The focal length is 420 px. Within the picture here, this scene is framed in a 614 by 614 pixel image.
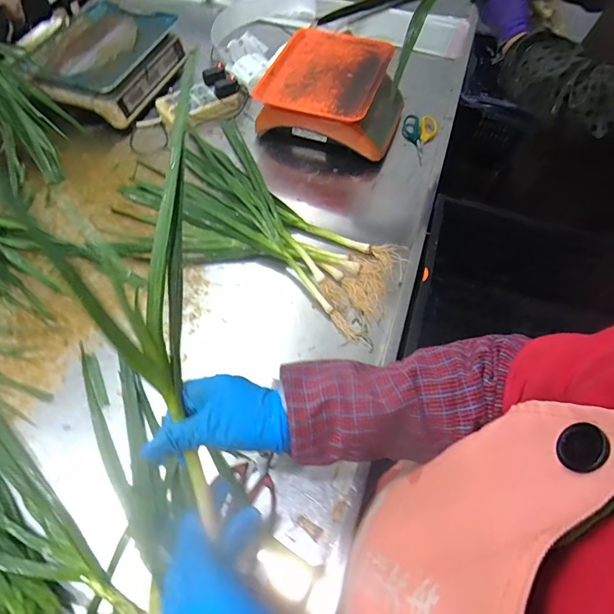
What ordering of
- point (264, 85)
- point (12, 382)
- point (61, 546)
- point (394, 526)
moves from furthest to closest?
1. point (264, 85)
2. point (12, 382)
3. point (61, 546)
4. point (394, 526)

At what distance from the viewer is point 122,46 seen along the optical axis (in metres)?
0.950

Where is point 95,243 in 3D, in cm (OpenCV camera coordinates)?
(-38.3, -11.6, 74.2)

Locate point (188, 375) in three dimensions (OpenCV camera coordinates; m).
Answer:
(-0.183, 0.105, 0.645)

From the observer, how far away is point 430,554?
229mm

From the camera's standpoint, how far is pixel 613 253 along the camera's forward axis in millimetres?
784

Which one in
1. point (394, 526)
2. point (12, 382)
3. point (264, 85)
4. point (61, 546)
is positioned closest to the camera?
point (394, 526)

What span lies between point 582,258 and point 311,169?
1.892 ft

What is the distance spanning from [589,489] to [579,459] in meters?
0.018

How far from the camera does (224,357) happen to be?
66.8 centimetres

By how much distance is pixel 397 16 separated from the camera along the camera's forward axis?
40.21 inches

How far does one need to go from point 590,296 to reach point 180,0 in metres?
1.374

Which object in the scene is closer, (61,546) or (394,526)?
(394,526)

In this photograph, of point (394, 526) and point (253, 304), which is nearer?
point (394, 526)

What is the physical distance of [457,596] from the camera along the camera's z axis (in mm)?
189

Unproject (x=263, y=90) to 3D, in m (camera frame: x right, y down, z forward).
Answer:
(-0.088, -0.433, 0.814)

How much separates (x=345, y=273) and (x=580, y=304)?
523 millimetres

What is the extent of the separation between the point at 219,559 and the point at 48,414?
0.394 m

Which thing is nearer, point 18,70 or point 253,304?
point 253,304

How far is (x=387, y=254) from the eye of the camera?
74.2cm

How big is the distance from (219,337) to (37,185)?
0.540 m

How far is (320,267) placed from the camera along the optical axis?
0.732 metres

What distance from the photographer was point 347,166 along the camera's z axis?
0.880m
